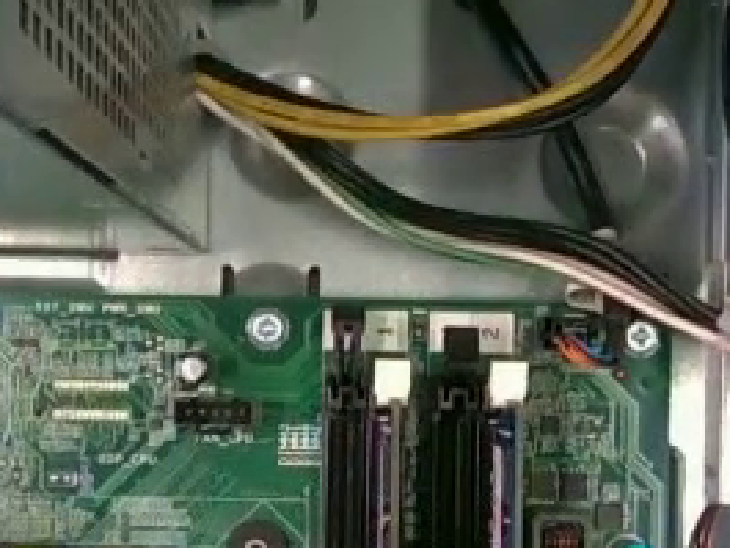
[request] For this image, determine the depth of the point at [618, 56]. Tell me briefly.
[reply] Somewhere near 0.181 m.
[request] So how far away from us is the point at [84, 307] in this picture? Tell me briefly.
[reply] Somewhere near 0.213 m.
[request] What's the distance from my viewpoint to the big green motherboard at pixel [161, 475]? Tell me briefly.
[reply] The depth is 0.210 m.
[request] Where along the depth axis is the point at [640, 287], counting from the camera? Tell me briefly.
[reply] Close to 0.208 m.
[request] Give me the range from the camera to the point at [483, 174]. Tell me briefly.
[reply] 0.224 m from the camera.
[request] I'd like the distance from the camera to the point at [461, 174]. Tell me briefly.
[reply] About 0.224 m from the camera.
[request] How far back from the lens is the point at [411, 89]? Tell me briefly.
[reply] 0.227 m, roughly.
